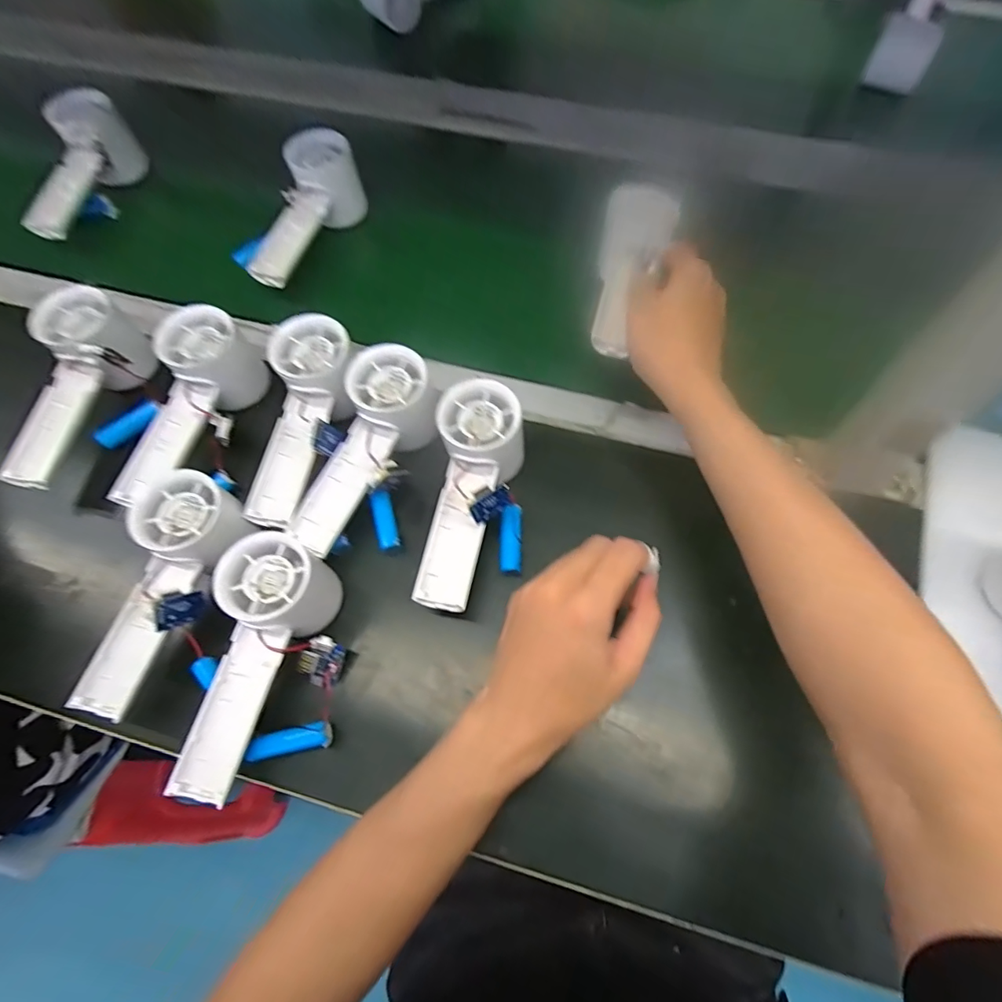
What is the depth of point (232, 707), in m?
0.280
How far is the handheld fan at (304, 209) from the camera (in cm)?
45.3
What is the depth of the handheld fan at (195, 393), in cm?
37.7
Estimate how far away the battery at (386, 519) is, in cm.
35.8
